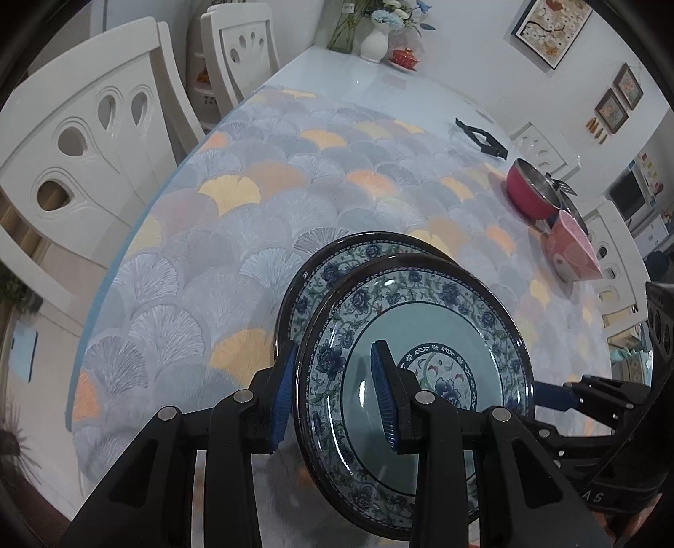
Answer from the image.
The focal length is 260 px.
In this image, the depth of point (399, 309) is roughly 16.2 cm.
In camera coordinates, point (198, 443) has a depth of 6.3 cm.
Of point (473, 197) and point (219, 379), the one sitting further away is point (473, 197).
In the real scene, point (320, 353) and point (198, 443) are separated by 7.3 cm, point to point.
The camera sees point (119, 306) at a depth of 13.4 cm.
